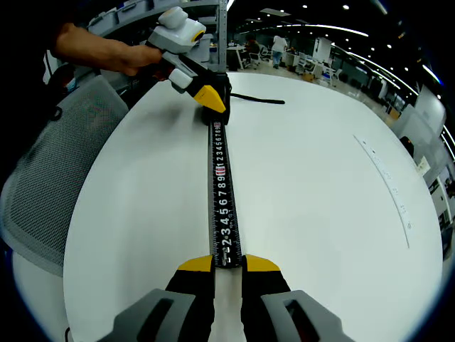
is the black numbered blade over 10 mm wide Yes
